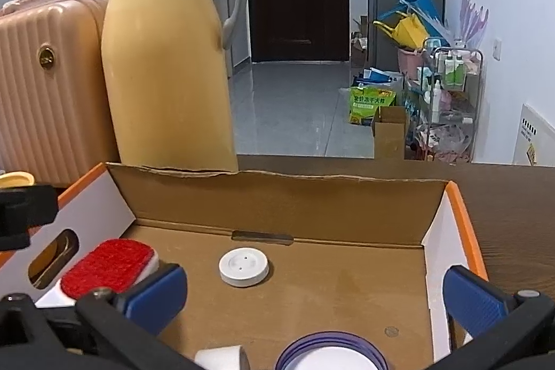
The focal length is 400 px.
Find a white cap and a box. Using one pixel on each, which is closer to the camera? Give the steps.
White cap: at (242, 267), depth ≈ 31.2 cm
Box: at (390, 120), depth ≈ 205.7 cm
Comparison: 31.2 < 205.7
Closer to the camera: white cap
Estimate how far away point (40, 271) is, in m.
0.259
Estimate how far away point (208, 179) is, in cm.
34.5
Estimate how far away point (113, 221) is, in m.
0.350
